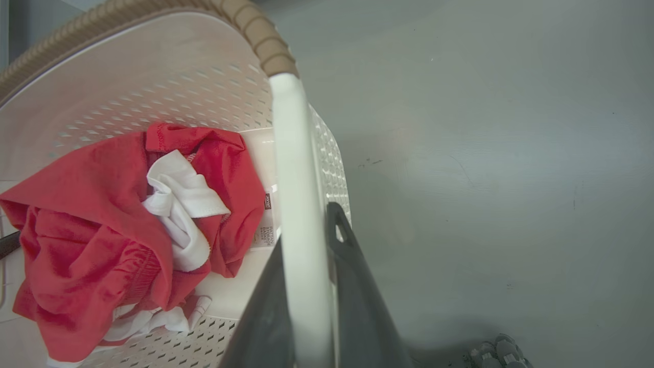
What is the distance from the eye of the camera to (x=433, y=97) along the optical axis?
28.2 centimetres

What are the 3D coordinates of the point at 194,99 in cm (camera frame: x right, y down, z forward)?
(-9.7, -7.7, 18.2)

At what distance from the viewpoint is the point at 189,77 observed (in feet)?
0.516

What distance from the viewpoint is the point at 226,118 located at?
213mm

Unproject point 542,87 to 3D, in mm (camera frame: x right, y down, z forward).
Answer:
(224, -123, 254)

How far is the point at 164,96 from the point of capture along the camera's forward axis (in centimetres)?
17.6

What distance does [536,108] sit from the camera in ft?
0.847

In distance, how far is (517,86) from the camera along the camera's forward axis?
0.260 meters

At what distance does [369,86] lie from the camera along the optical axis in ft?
0.971

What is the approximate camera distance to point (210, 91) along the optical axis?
0.173m

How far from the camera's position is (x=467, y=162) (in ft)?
0.909

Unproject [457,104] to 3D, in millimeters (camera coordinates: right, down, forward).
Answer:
(143, -111, 276)
